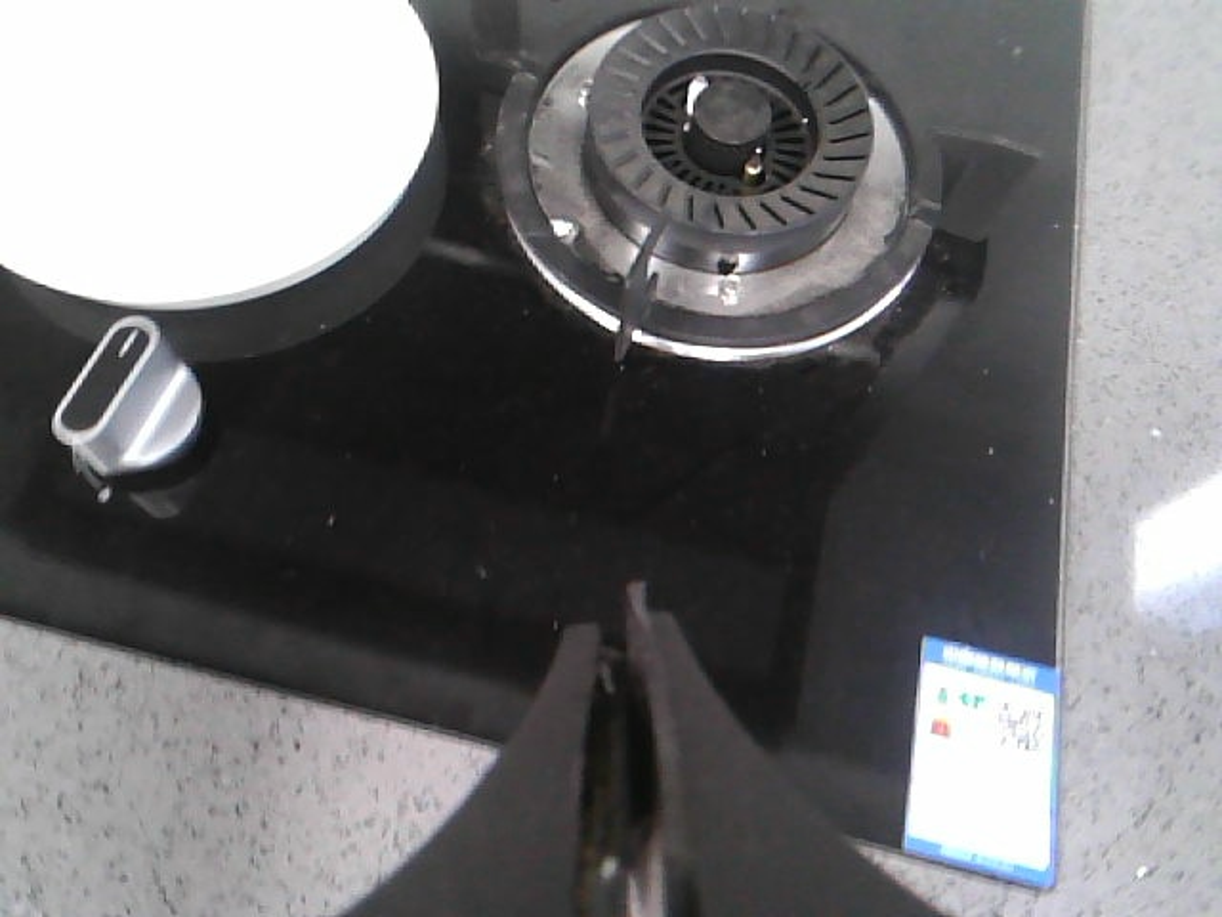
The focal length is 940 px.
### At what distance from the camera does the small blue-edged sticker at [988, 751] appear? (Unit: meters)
0.301

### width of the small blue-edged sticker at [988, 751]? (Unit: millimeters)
46

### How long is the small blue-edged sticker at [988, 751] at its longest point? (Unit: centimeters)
6.8

